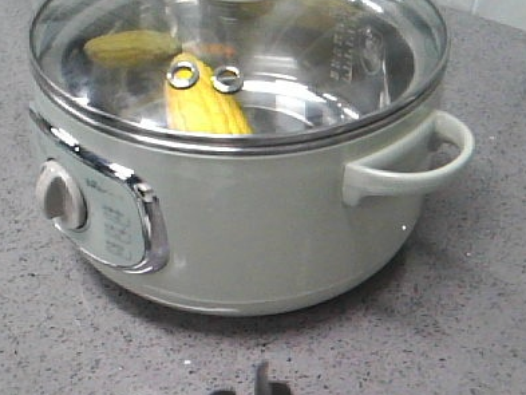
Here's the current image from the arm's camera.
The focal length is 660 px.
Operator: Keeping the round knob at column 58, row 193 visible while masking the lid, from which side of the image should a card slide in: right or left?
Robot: right
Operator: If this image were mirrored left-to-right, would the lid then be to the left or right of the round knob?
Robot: left
